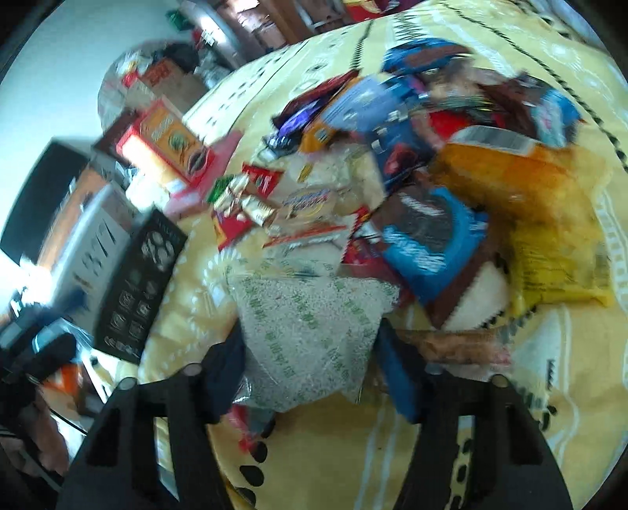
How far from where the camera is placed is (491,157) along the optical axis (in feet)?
0.296

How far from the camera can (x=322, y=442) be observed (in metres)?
0.107

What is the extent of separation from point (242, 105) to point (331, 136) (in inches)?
17.23

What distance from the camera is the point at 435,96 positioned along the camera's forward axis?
0.412ft

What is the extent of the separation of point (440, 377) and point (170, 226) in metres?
0.318

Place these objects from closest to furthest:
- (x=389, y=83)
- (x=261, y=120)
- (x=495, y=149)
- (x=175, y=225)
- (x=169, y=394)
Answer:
(x=169, y=394) < (x=495, y=149) < (x=389, y=83) < (x=175, y=225) < (x=261, y=120)

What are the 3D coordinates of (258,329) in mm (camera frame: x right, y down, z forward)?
(-25, 30, 103)

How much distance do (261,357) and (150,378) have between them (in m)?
0.196

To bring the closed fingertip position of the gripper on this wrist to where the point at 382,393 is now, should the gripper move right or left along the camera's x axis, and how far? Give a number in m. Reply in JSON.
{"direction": "right", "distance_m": 0.035}

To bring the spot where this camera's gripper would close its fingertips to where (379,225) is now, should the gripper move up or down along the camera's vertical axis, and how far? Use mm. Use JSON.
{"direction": "up", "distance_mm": 56}

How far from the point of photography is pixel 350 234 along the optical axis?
0.474 feet

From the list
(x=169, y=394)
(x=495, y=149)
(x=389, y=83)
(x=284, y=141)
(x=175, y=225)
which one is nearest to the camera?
(x=169, y=394)

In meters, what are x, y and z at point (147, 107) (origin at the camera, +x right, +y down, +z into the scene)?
(-1.207, -1.123, 1.165)

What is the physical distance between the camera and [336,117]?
141mm

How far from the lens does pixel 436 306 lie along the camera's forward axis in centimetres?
10.6

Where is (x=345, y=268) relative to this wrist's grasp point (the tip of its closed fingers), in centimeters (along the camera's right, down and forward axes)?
(1.9, -3.2, 1.9)

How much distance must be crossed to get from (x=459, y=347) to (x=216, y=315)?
0.190m

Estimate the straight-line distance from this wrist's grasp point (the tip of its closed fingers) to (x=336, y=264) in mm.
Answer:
43

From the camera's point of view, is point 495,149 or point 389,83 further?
point 389,83

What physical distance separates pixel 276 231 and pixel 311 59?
0.588 m

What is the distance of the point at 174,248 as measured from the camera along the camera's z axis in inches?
10.91

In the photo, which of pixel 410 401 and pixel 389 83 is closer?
pixel 410 401

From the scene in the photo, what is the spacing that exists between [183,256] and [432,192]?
28.3cm

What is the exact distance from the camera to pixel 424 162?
0.132 metres

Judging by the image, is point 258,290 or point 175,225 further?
point 175,225

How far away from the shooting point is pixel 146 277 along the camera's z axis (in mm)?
236

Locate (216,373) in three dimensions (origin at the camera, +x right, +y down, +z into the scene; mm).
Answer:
(-34, 39, 74)
